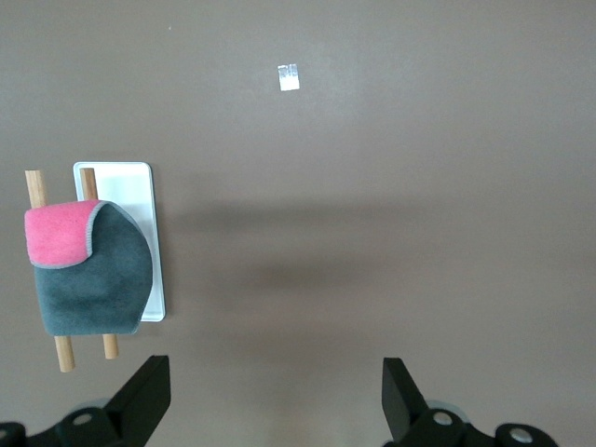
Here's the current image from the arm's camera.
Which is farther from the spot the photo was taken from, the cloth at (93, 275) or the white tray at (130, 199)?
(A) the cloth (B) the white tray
B
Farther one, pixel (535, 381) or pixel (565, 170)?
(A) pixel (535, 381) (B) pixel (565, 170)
A
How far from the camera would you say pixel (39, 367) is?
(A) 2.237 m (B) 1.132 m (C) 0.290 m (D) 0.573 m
D
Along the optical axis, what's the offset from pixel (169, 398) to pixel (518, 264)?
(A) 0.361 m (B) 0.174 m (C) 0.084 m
A
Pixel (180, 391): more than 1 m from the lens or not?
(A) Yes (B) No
B
